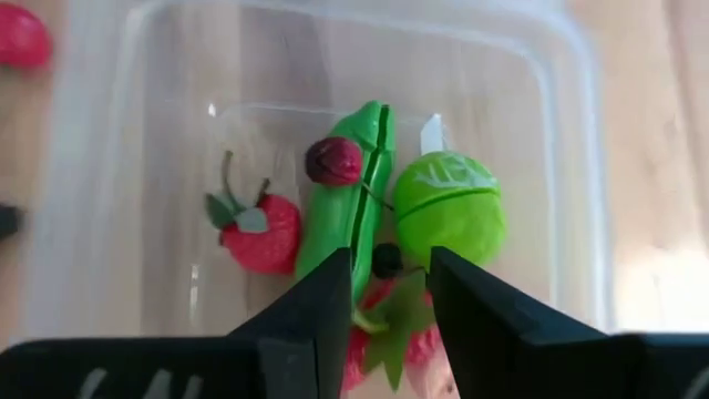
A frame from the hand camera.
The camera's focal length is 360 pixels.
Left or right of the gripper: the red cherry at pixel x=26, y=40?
left
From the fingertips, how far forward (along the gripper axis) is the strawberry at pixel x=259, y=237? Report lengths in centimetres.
2.6cm
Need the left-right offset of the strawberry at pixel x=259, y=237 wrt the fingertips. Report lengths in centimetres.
left 4.9cm
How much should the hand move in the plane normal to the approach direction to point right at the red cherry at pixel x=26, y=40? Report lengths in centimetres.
left 14.3cm; up 6.6cm
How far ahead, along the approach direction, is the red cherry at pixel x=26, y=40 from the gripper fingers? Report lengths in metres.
0.058m
